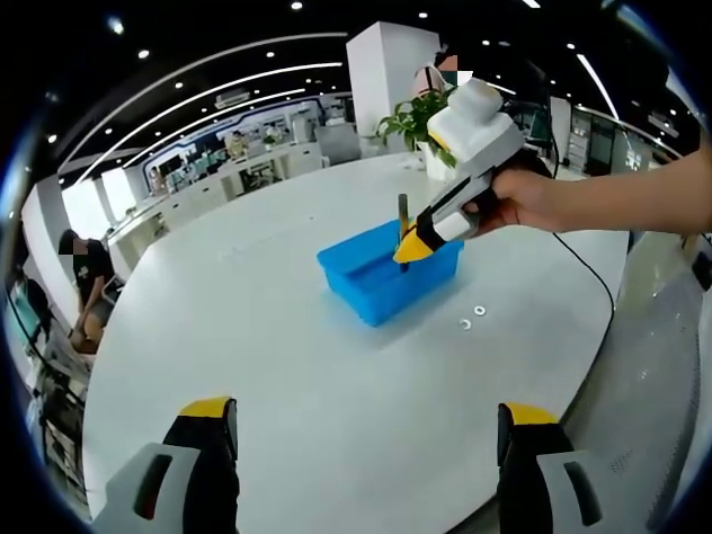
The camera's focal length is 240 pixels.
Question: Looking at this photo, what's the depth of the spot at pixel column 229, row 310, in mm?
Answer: 339

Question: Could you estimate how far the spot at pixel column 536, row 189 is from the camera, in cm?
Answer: 15.2

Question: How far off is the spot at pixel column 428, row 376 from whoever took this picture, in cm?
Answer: 21.0

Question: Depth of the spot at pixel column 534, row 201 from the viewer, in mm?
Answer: 159

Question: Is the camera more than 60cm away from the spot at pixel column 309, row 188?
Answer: yes

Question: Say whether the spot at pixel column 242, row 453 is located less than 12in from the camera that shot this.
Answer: yes

